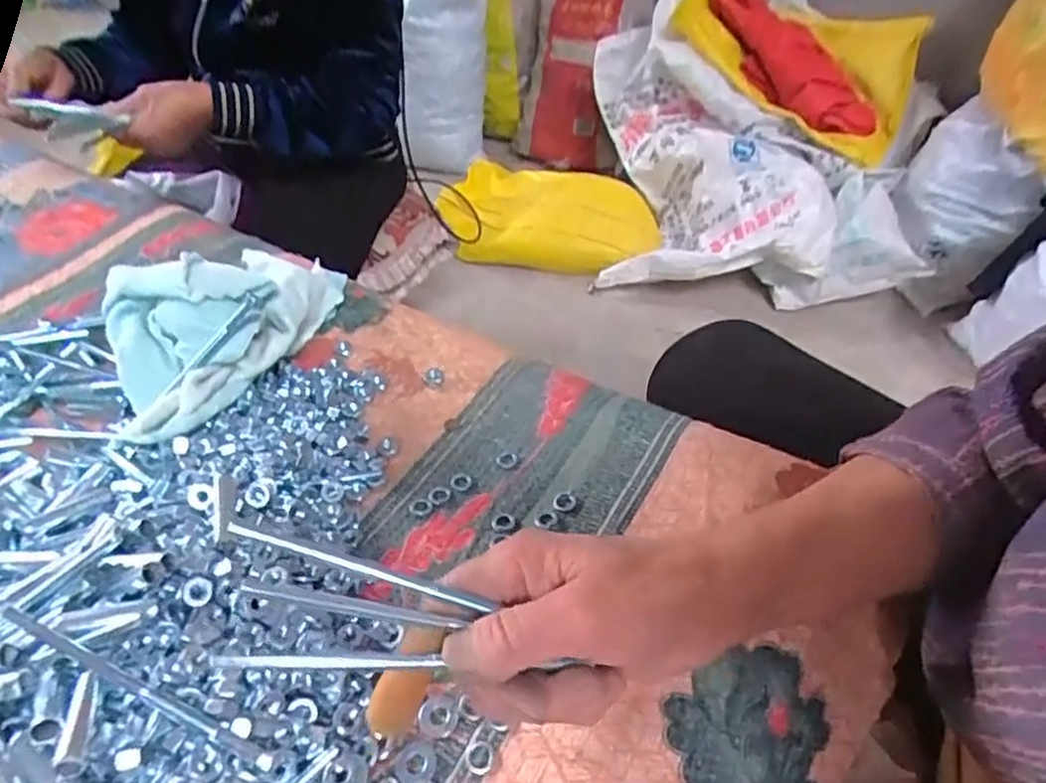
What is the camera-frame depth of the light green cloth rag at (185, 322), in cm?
45.4
